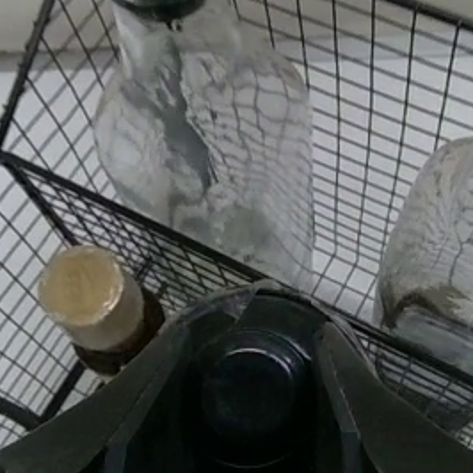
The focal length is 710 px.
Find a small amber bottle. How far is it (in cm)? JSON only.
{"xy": [88, 292], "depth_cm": 22.1}
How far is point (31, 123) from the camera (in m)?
0.471
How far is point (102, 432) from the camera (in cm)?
8.8
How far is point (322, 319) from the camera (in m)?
0.148
